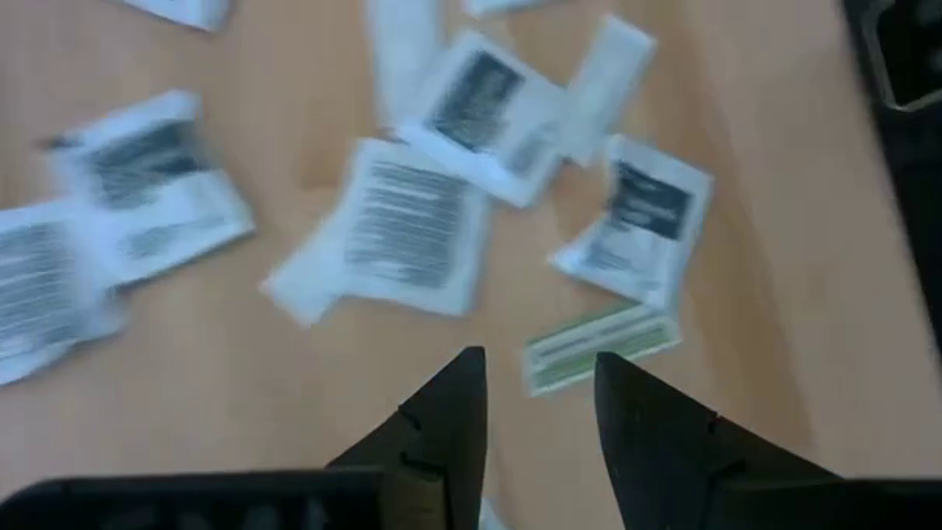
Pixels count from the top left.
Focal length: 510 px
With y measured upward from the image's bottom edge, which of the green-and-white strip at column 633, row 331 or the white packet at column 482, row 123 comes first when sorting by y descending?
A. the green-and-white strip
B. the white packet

B

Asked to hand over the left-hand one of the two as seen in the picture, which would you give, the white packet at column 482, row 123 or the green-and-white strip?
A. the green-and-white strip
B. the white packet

B

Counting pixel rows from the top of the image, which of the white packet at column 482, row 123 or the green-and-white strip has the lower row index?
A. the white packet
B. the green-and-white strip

A

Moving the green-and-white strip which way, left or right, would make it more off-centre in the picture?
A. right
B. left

A

